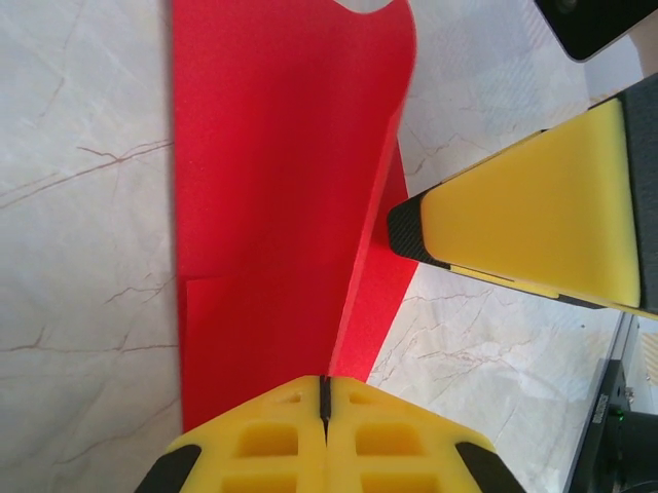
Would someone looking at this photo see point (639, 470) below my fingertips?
Yes.
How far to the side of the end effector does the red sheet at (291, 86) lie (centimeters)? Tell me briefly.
Maybe 1.0cm to the left.
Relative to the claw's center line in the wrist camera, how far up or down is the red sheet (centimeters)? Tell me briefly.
6.3cm up.
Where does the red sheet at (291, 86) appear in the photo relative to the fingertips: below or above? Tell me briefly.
In the photo, the red sheet at (291, 86) is above the fingertips.
